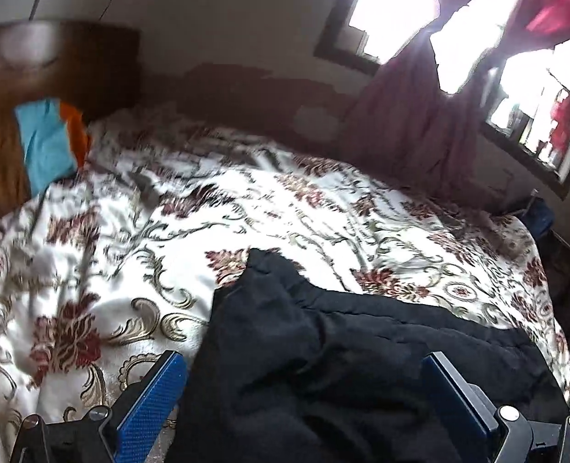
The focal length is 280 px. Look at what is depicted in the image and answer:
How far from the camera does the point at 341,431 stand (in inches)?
6.36

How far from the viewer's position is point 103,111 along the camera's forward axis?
0.983 metres

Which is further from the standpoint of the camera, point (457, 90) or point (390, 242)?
point (457, 90)

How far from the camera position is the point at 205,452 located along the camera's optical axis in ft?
0.424

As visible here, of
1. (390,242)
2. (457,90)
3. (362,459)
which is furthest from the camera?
(457,90)

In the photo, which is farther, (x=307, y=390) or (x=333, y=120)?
(x=333, y=120)

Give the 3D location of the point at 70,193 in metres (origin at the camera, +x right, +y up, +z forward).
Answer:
(-0.514, 0.112, 0.529)

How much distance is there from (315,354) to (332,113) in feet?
4.132

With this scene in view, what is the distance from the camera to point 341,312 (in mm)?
268

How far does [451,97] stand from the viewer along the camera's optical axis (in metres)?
1.109

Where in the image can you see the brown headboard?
(38,64)

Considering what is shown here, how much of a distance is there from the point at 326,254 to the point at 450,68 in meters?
1.303

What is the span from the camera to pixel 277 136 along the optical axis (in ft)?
4.371

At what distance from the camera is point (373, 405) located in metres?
0.179

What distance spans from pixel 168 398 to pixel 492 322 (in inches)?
23.19

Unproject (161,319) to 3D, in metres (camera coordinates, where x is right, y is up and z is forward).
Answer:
(-0.124, -0.083, 0.250)

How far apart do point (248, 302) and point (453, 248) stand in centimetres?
62.7

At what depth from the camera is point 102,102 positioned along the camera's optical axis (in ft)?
3.144
